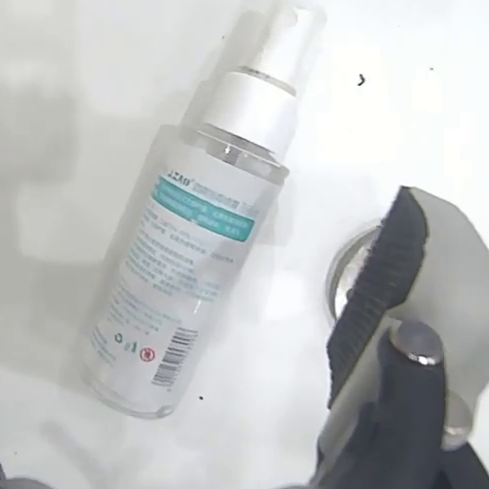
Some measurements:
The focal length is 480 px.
the spray bottle located at (x=191, y=257) maximum length (millimeters):
150
